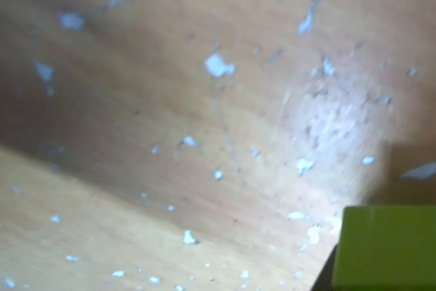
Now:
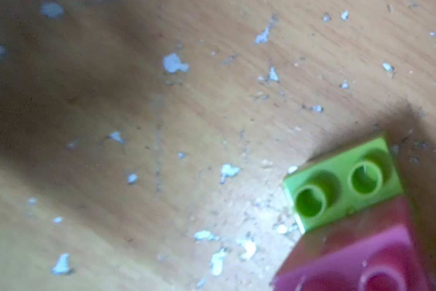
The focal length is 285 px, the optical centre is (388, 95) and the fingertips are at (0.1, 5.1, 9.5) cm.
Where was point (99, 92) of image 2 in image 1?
[158, 102]
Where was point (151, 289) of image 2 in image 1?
[264, 253]
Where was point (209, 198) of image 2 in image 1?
[292, 187]
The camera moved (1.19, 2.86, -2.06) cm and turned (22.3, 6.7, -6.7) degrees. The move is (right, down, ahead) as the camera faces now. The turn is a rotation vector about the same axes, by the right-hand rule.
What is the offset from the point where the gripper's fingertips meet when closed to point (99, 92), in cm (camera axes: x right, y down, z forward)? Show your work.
Match in image 1: (158, 102)
Lens distortion: small
Corrected for the turn = (158, 102) rotated by (-22.3, -6.7, 6.7) degrees = (69, 192)
Disparity in y = 192 - 92 = 100 px
Pixels from centre = 192 - 95 = 97 px
Depth = (focal length * move down - pixels from centre * move ahead) / disparity = (285 * 2.86 - 97 * (-2.06)) / 100 = (815.1 - (-199.82)) / 100 = 1014.92 / 100 = 10.1 cm
Right of the camera = (x - centre x) * depth / focal length = (99 - 388) * 10.1 / 285 = -10.2 cm
Down from the camera = (y - centre y) * depth / focal length = (92 - 95) * 10.1 / 285 = -0.1 cm
From the fingertips = (right, down, depth) - fingertips = (-10.2, -0.1, 10.1) - (0.1, 5.1, 9.5) = (-10.3, -5.2, 0.6) cm
If I closed now, would that point be between the fingertips? no
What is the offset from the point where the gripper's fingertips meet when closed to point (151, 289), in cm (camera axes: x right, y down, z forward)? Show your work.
Match in image 1: (264, 253)
Lens distortion: small
Corrected for the turn = (264, 253) rotated by (-22.3, -6.7, 6.7) degrees = (125, 446)
Disparity in y = 446 - 289 = 157 px
Pixels from centre = 446 - 95 = 351 px
Depth = (focal length * move down - pixels from centre * move ahead) / disparity = (285 * 2.86 - 351 * (-2.06)) / 157 = (815.1 - (-723.06)) / 157 = 1538.16 / 157 = 9.8 cm
Right of the camera ≈ -8.2 cm
Down from the camera ≈ 6.2 cm
From the fingertips = (right, down, depth) - fingertips = (-8.2, 6.2, 9.8) - (0.1, 5.1, 9.5) = (-8.3, 1.1, 0.3) cm
If I closed now, would that point be between the fingertips? no
